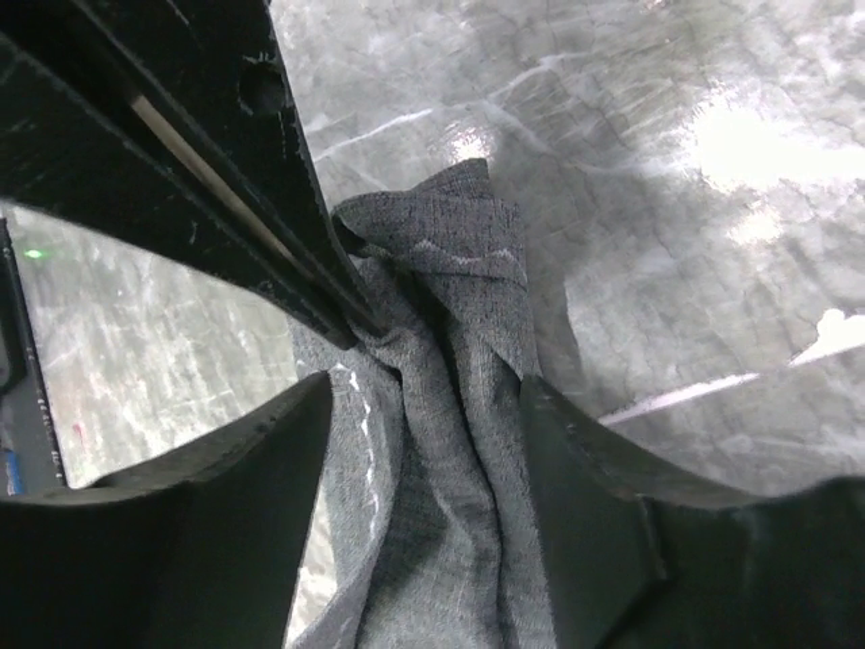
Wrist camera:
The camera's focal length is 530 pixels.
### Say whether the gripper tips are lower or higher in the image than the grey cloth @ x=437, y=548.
Higher.

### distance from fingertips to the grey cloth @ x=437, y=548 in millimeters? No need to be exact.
56 millimetres.

